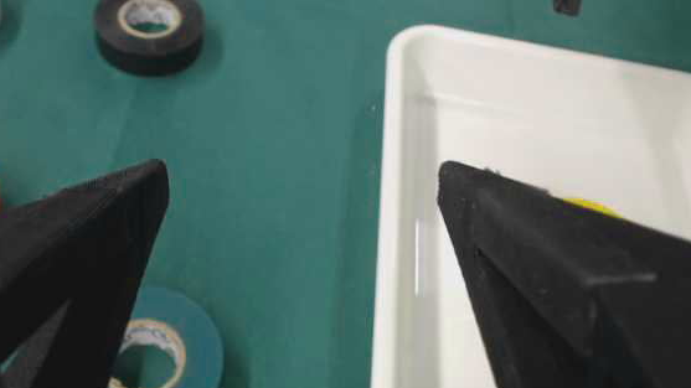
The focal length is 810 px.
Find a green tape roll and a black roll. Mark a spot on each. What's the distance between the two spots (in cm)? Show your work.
Green tape roll: at (169, 324), depth ~ 36.0 cm
Black roll: at (128, 15), depth ~ 49.0 cm
Difference across the image ~ 16.7 cm
Depth difference = 49.0 - 36.0 = 13.0 cm
Total distance = sqrt(difference across the image**2 + depth difference**2) = sqrt(16.7**2 + 13.0**2) = 21.2 cm
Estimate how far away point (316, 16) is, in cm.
53.8
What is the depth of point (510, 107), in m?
0.507
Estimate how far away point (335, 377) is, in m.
0.372
